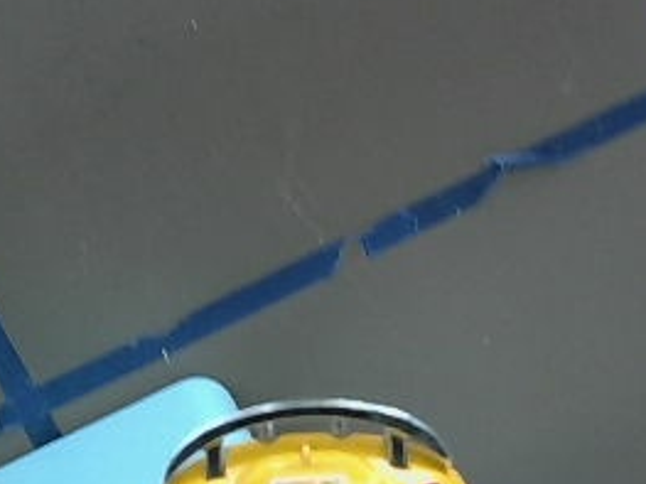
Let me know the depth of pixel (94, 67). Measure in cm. 33.9 centimetres
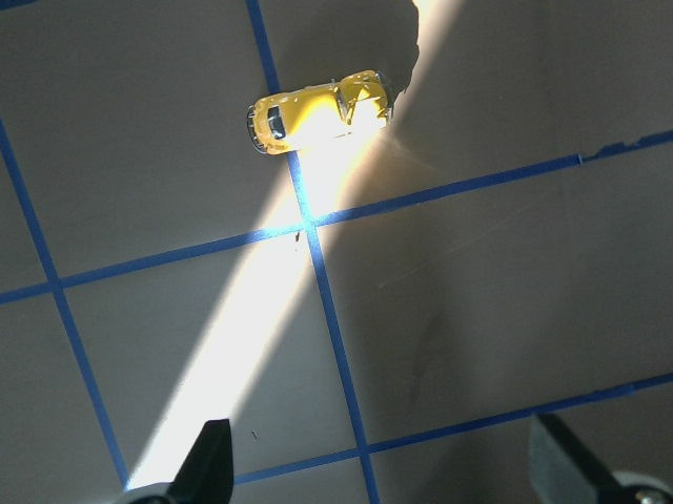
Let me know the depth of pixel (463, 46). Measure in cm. 42.1 centimetres
